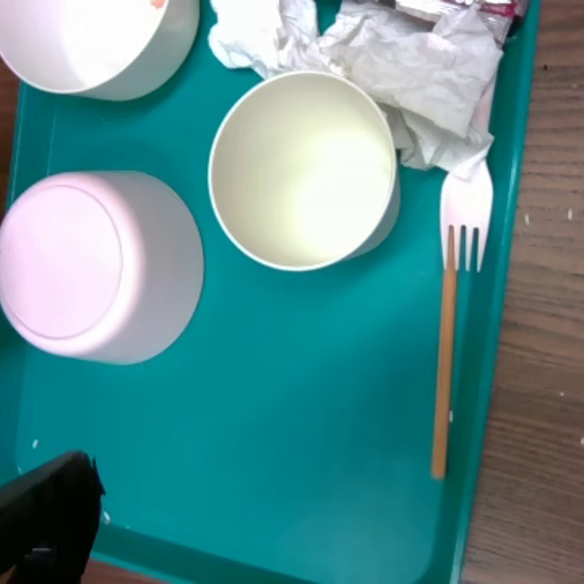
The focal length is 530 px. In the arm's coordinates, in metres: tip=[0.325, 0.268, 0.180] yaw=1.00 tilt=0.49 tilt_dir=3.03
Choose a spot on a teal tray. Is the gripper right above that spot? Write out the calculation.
Teal tray: at (257, 437)
Spot straight below the gripper: (427, 358)
Error right in the image ~ -0.095 m
Error up in the image ~ -0.048 m
Image right, in the arm's axes = (cos(yaw), sin(yaw)) = (cos(1.00), sin(1.00)) = (0.540, 0.841)
Image up, in the arm's axes = (-sin(yaw), cos(yaw)) = (-0.841, 0.540)
Move = error right * image right + error up * image up = -0.095 * (0.540, 0.841) + (-0.048) * (-0.841, 0.540) = (-0.011, -0.106) m
Goal = tip + move = (0.325, 0.268) + (-0.011, -0.106) = (0.314, 0.162) m
Distance to move = sqrt((-0.011)**2 + (-0.106)**2) = 0.107 m
Lined up (within 0.02 m)? 0.107 >= 0.02, so no
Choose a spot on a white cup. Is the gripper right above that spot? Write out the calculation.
White cup: at (101, 49)
Spot straight below the gripper: (427, 358)
Error right in the image ~ -0.198 m
Error up in the image ~ 0.183 m
Image right, in the arm's axes = (cos(yaw), sin(yaw)) = (cos(1.00), sin(1.00)) = (0.540, 0.841)
Image up, in the arm's axes = (-sin(yaw), cos(yaw)) = (-0.841, 0.540)
Move = error right * image right + error up * image up = -0.198 * (0.540, 0.841) + 0.183 * (-0.841, 0.540) = (-0.261, -0.068) m
Goal = tip + move = (0.325, 0.268) + (-0.261, -0.068) = (0.064, 0.200) m
Distance to move = sqrt((-0.261)**2 + (-0.068)**2) = 0.270 m
Lined up (within 0.02 m)? 0.270 >= 0.02, so no
